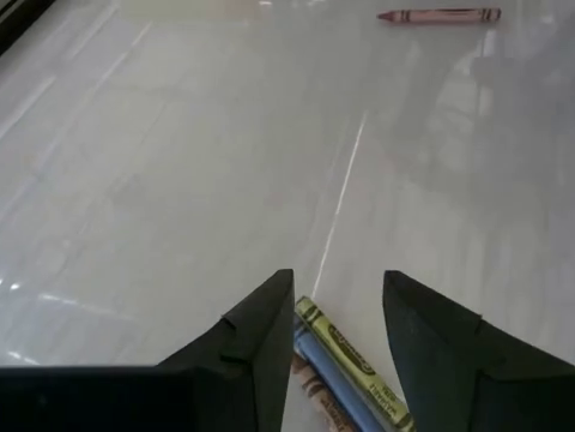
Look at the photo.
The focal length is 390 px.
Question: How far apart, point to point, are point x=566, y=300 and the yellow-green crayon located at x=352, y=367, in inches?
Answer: 4 in.

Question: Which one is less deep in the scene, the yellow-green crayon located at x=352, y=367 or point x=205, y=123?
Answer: The yellow-green crayon located at x=352, y=367.

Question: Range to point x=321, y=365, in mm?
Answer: 170 mm.

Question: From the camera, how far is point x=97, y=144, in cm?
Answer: 27 cm.

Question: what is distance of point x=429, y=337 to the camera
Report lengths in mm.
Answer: 74 mm.

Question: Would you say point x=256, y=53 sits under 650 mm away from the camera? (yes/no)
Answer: Yes.

